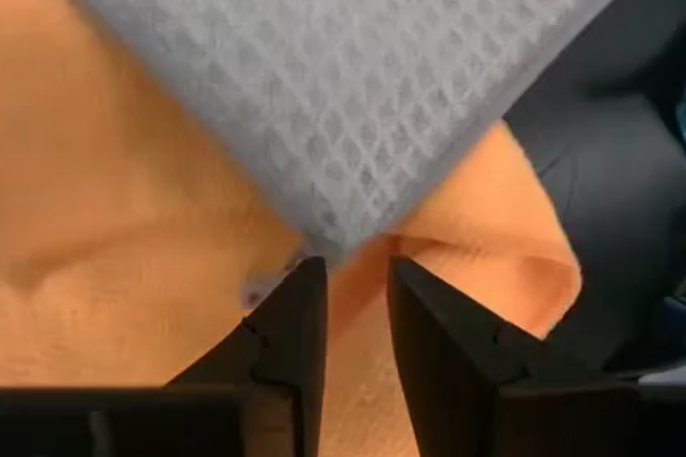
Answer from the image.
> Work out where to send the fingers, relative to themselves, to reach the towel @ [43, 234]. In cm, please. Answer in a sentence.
The towel @ [43, 234] is 5.7 centimetres left, 1.8 centimetres up and 1.5 centimetres back.
